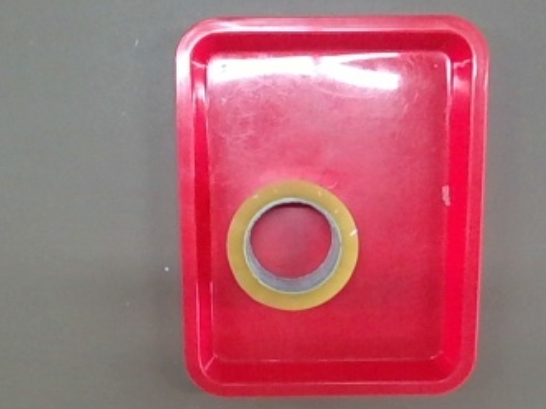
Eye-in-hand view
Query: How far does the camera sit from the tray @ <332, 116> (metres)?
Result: Roughly 0.579 metres.
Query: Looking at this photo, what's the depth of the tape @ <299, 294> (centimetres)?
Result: Roughly 54.4 centimetres.
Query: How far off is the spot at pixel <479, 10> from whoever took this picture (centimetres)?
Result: Roughly 57.2 centimetres.
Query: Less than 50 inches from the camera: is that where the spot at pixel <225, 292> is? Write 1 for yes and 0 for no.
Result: 1
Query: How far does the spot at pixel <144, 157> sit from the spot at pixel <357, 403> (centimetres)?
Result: Roughly 30.7 centimetres.
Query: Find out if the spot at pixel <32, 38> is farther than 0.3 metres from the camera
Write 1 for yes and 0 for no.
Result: 1
